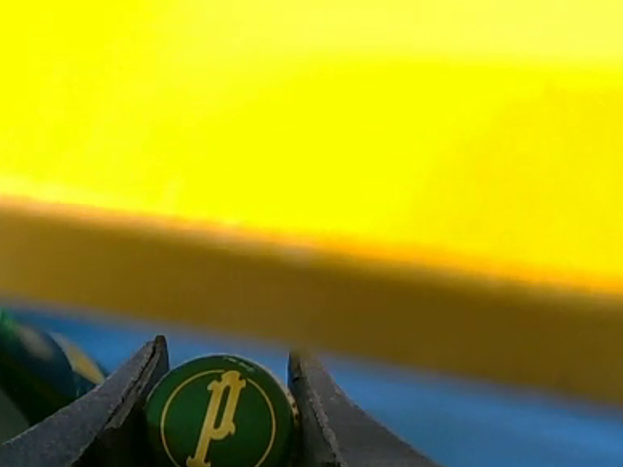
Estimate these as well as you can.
Taking the point at x=265, y=435 as the reference, how far behind it is the point at x=42, y=413 in depth?
0.065 m

depth check: the point at x=501, y=440 beyond the point at x=207, y=403?
yes

Where along the depth axis is the point at x=551, y=419, counting from the camera?
0.306 m

the point at x=188, y=437 vs the point at x=371, y=402, which is further away
the point at x=371, y=402

